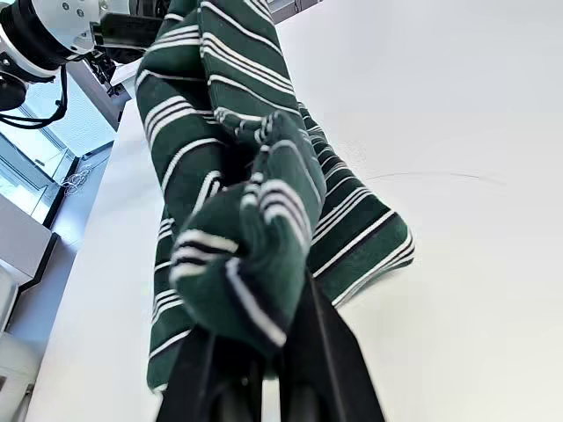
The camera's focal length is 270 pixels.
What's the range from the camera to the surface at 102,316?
About 24.4 cm.

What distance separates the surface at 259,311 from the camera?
6.2 cm.

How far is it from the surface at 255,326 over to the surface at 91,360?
About 23.3 cm.

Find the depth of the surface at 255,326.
6.2 cm from the camera.

